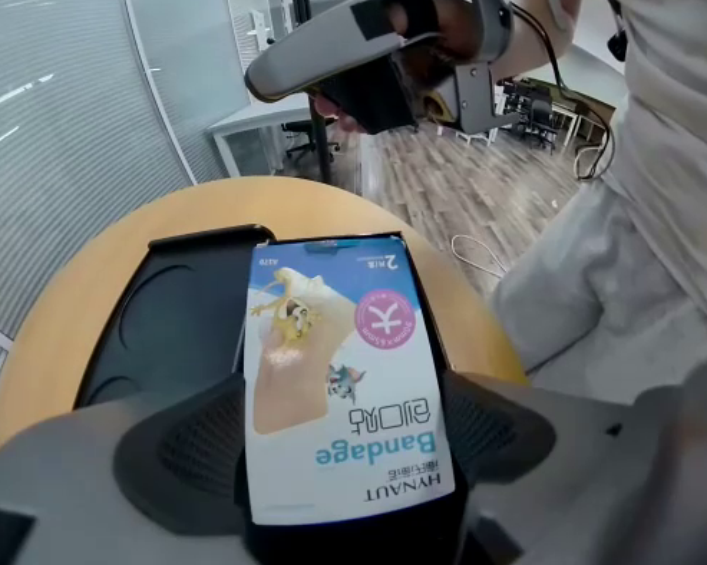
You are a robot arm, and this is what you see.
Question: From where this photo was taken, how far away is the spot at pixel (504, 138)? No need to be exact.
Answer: 102 inches

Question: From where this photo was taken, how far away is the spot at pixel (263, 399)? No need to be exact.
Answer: 3 inches

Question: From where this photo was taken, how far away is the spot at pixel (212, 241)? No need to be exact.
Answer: 7 inches

